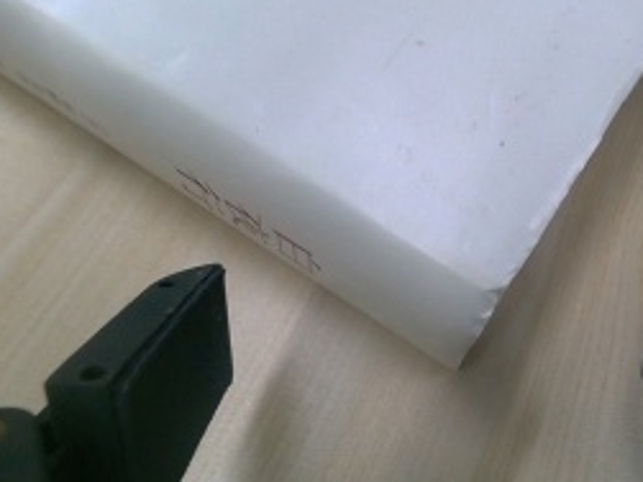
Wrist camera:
Prompt: i need the depth for the book located at (354, 78)
In cm, please. Tell me briefly.
Response: It's roughly 11.3 cm from the lens.

Prompt: Say whether the point at (224, 342) is located less than 4 cm from the camera that shot this. True or false?
Response: False

Prompt: How far is the book located at (354, 78) to the point at (65, 260) (cm)? Tell me briefly.
Response: Just about 8.5 cm.

Prompt: Find the depth of the point at (639, 21). In cm, please. Tell me briefly.
Response: Estimated at 11.4 cm.

Prompt: In this picture, how far from the camera is the point at (513, 319) (cm)? Tell me briefly.
Response: About 12.9 cm from the camera.

Prompt: Work out how far the point at (301, 362) is from the camera's viewpoint. In cm, please. Tell me briefly.
Response: It's roughly 12.8 cm from the lens.

